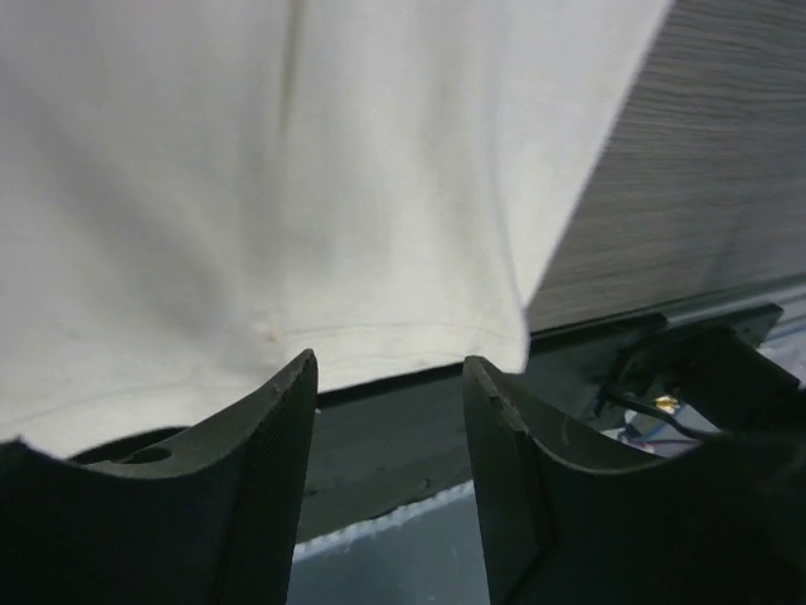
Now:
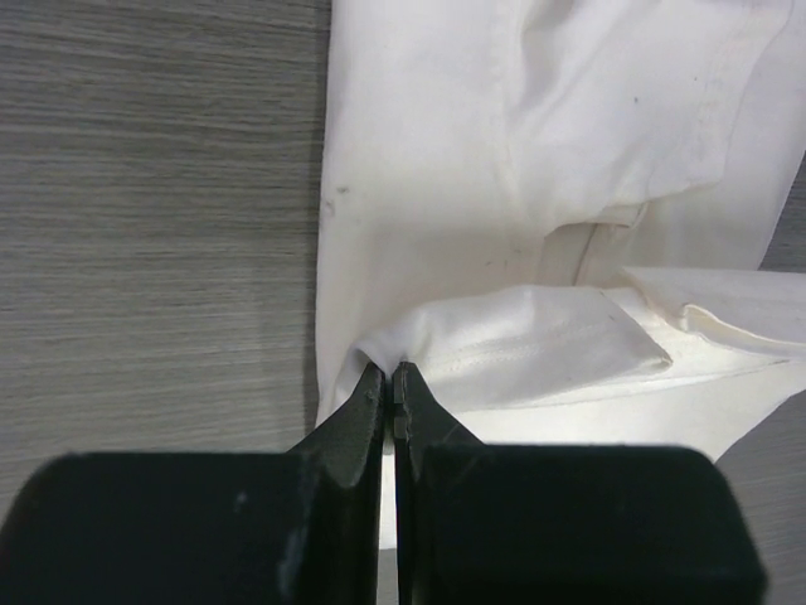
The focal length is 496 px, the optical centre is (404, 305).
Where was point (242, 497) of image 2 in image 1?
on the gripper
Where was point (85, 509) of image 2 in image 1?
on the gripper
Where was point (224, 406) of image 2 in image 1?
out of view
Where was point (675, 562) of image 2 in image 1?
on the gripper
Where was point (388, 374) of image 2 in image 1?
on the gripper
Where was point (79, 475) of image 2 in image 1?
on the gripper
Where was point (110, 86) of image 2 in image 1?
out of view
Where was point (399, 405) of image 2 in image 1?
on the gripper
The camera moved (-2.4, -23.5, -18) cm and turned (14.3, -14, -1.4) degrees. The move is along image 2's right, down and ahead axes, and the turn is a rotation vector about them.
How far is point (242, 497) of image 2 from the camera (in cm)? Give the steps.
Match in image 1: it moves with the camera, so can't triangulate
Estimated depth: about 3.1 cm
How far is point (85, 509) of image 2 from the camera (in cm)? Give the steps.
Match in image 1: it moves with the camera, so can't triangulate
Estimated depth: about 3.1 cm
